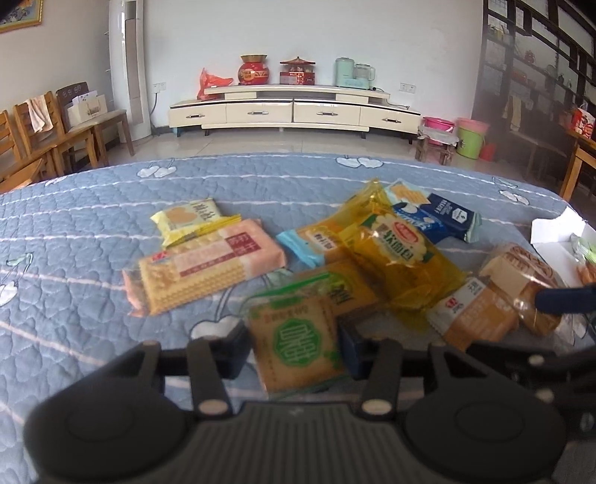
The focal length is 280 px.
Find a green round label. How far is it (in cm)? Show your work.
Position in the image: (297, 340)
Endpoints: (297, 318), (297, 366)
Span in pixels = 366 - 318 = 48 px
Physical span ≈ 2.2 cm
Depth = focal length × physical span / span in pixels = 280 × 2.2 / 48 = 12.8 cm
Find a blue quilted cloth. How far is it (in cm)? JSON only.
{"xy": [71, 232], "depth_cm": 24.9}
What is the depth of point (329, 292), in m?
0.139
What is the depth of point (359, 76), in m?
2.034
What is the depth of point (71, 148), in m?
1.524
